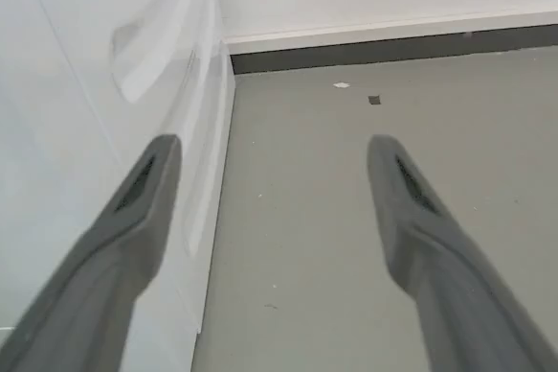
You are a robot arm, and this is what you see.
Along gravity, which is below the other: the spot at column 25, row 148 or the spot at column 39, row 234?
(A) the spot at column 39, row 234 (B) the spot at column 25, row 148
A
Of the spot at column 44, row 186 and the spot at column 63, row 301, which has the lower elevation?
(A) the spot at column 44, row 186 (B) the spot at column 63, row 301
A
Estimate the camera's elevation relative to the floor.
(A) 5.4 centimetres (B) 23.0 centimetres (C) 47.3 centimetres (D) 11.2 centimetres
C
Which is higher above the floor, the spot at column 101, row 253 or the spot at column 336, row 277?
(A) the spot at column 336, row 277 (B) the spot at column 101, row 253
B
